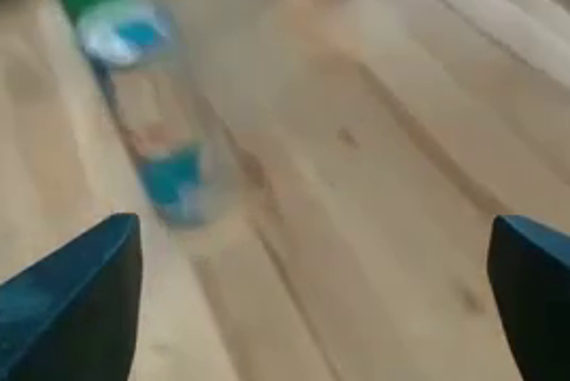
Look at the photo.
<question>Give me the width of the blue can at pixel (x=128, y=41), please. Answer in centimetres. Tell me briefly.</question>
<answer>Somewhere near 4.3 centimetres.</answer>
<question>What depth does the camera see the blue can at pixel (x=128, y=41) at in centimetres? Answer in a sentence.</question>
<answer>I'd estimate 34.6 centimetres.</answer>
